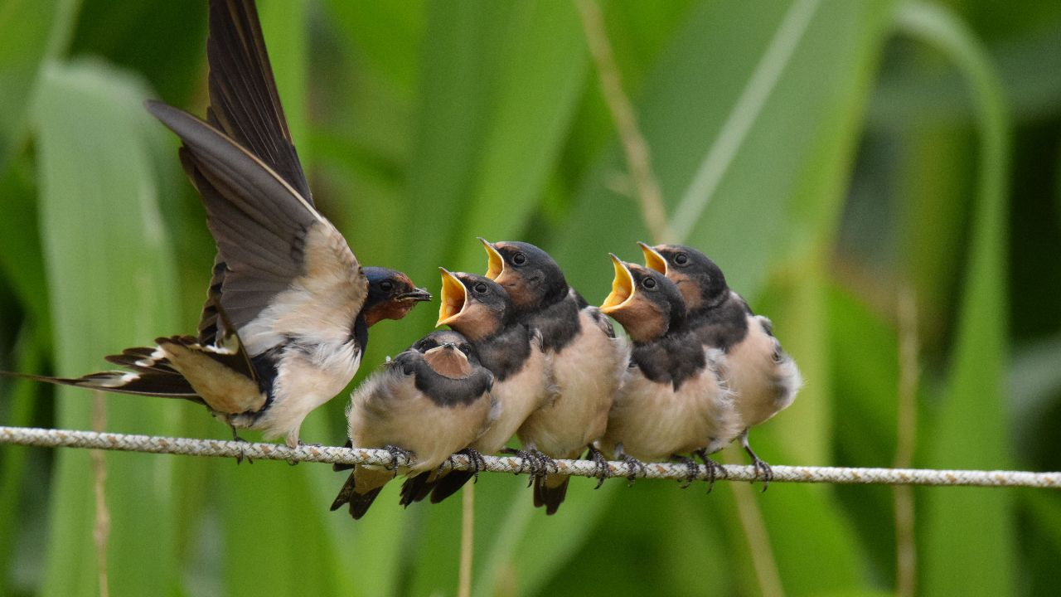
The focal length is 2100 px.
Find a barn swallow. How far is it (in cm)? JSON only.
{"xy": [570, 359], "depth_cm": 72.4}
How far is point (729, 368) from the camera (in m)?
0.757
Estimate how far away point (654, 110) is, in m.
0.970
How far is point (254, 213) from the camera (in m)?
0.640
